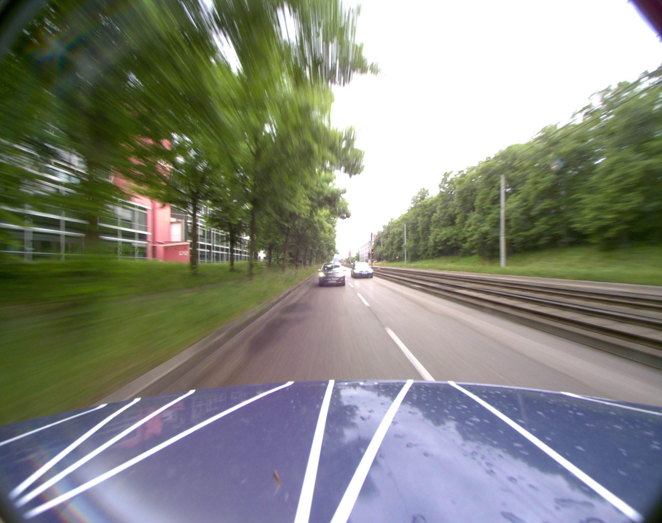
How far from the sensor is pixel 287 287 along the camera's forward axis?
486 inches

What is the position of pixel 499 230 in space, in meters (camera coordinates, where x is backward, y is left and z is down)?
(-28.72, -20.68, -4.11)

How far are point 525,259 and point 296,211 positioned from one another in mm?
27556

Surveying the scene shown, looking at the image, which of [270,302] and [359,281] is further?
[359,281]

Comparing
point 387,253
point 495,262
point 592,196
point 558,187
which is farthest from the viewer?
point 387,253

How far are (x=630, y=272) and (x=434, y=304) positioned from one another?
15947mm

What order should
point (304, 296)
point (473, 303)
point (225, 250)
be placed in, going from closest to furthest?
point (473, 303) < point (304, 296) < point (225, 250)

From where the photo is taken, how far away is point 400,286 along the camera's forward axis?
14594 mm

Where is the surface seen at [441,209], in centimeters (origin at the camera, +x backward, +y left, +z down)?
(-4716, -2226, -1102)

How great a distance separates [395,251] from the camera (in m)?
74.5

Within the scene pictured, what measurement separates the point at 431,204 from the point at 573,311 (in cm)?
4914

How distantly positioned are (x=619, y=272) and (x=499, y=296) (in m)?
12.6

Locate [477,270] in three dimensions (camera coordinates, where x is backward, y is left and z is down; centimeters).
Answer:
(-2917, -1826, 82)

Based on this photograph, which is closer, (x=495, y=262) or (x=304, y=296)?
(x=304, y=296)

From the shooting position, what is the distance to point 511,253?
100ft

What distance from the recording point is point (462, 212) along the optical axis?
1511 inches

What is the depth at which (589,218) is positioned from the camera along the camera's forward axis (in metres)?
18.3

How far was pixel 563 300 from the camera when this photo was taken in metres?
8.78

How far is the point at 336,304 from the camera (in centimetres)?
919

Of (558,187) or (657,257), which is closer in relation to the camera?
(657,257)

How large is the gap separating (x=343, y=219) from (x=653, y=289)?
61.1 ft

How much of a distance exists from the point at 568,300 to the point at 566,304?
474mm

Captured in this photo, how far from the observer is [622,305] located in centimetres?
806
